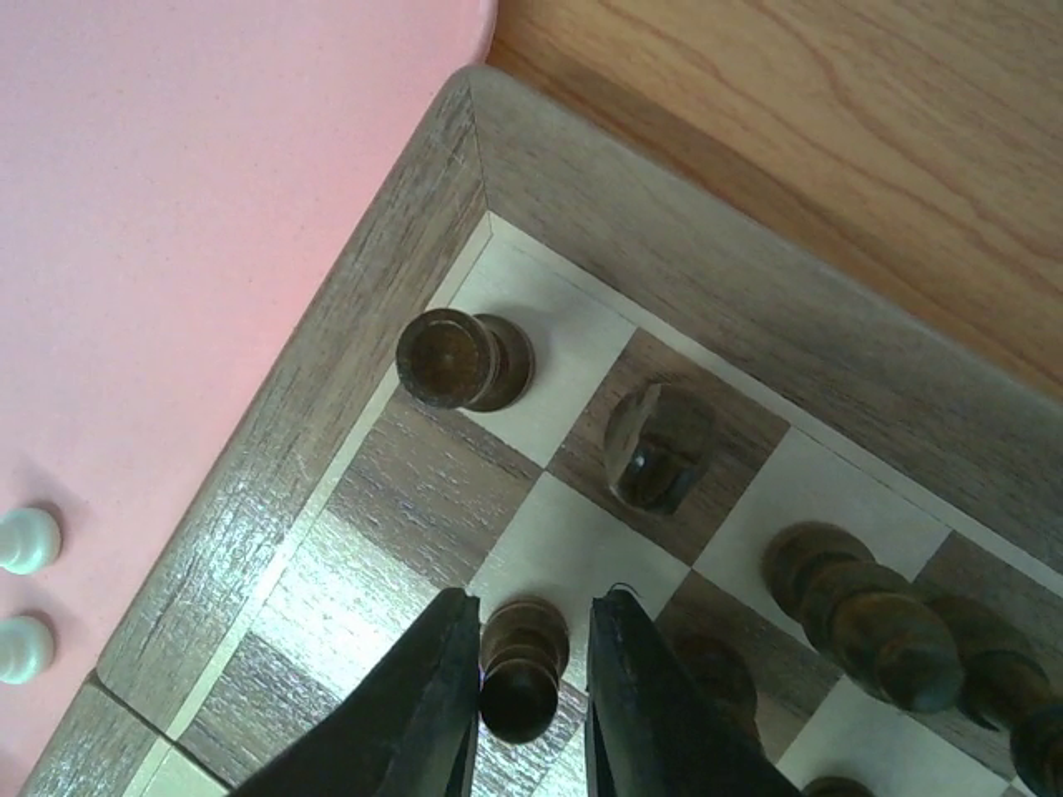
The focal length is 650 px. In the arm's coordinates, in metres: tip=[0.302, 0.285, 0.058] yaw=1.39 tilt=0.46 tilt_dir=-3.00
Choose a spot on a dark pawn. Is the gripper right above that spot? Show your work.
Dark pawn: pixel (861, 615)
Where the gripper would land: (539, 627)
Error right in the picture ≈ 0.041 m
Error up in the picture ≈ 0.010 m
Picture right, in the arm's axes = (cos(yaw), sin(yaw)) = (cos(1.39), sin(1.39)) = (0.180, 0.984)
Picture up, in the arm's axes = (-sin(yaw), cos(yaw)) = (-0.984, 0.180)
Move = error right × picture right + error up × picture up = 0.041 × (0.180, 0.984) + 0.010 × (-0.984, 0.180) = (-0.002, 0.042) m
Goal = tip + move = (0.302, 0.285) + (-0.002, 0.042) = (0.300, 0.327) m
Length of the move = √((-0.002)² + 0.042²) = 0.042 m
Lined up (within 0.02 m)? 0.042 ≥ 0.02, so no
